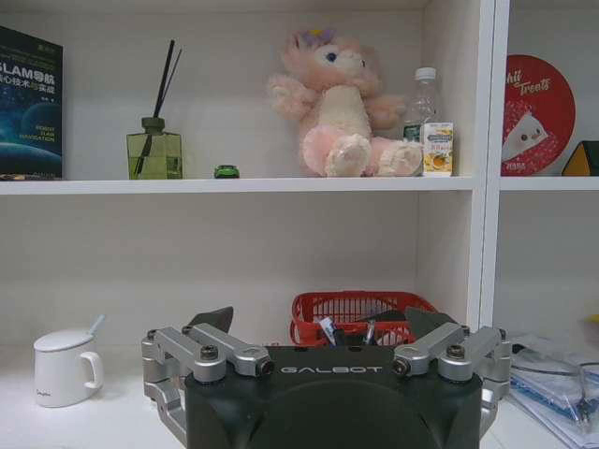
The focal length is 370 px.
If you stretched a string from the point at [569, 123] straight to the point at [76, 275], how long would it be?
A. 57.8 cm
B. 100.3 cm
-> B
Please compute the straight-line distance between the point at [249, 267] and the point at [118, 114].
A. 24.6 cm
B. 40.3 cm
-> B
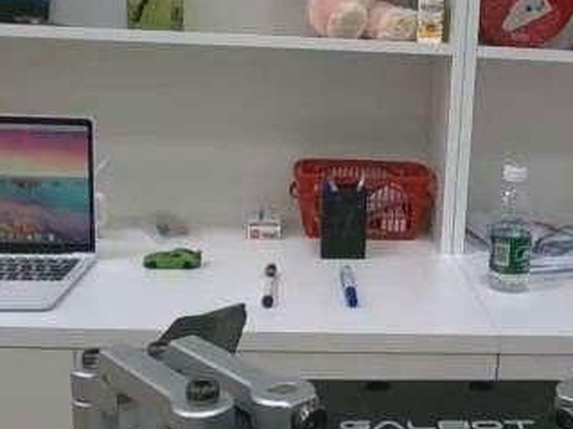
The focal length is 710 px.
If you stretched a string from the point at [137, 259] straight to the point at [166, 160], how long would it be?
A. 32.2 cm
B. 18.6 cm
-> A
Please compute the straight-line distance between the point at [78, 96] and the point at [473, 185].
A. 171.3 cm
B. 78.2 cm
C. 52.8 cm
D. 115.7 cm
-> B
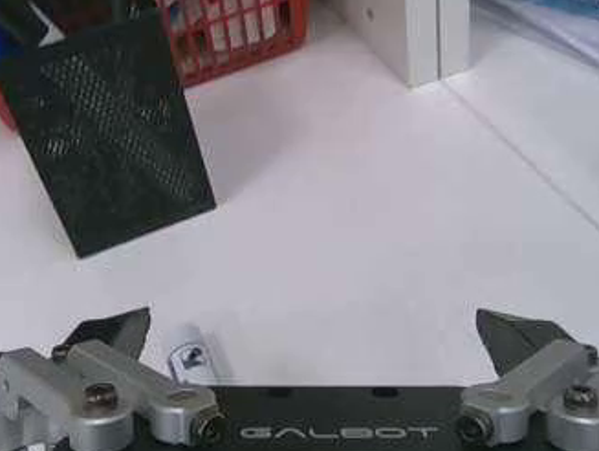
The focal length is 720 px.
If you stretched a string from the point at [299, 30] straight to the point at [530, 219], how long would it be?
A. 20.0 cm
B. 41.1 cm
C. 84.4 cm
D. 9.7 cm
-> A
Please compute the straight-line distance between the point at [347, 362] and the point at [535, 90].
A. 20.0 cm
B. 10.3 cm
C. 5.3 cm
-> A
